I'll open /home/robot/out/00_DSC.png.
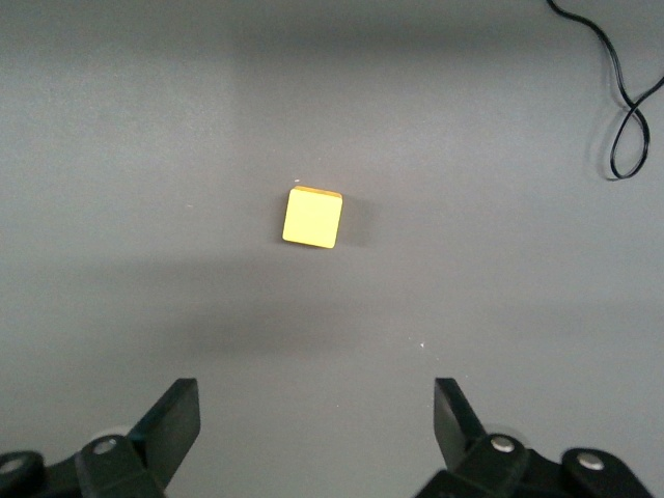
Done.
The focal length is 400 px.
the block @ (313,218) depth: 38 centimetres
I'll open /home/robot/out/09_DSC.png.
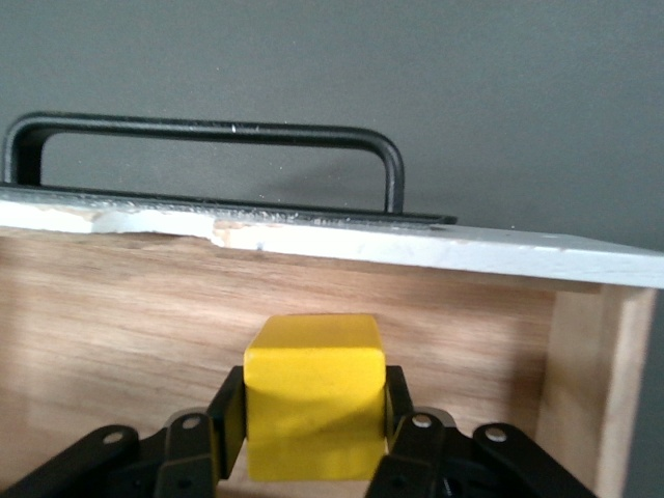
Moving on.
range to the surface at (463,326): 20 centimetres
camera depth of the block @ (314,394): 14 centimetres
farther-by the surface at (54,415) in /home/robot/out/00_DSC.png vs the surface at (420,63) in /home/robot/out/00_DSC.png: 8 centimetres
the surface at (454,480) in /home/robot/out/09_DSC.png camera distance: 10 centimetres
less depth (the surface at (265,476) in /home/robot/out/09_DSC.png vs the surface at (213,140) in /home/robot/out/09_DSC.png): The surface at (265,476) in /home/robot/out/09_DSC.png
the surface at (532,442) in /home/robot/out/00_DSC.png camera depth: 49 centimetres
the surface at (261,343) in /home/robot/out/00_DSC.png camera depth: 46 centimetres
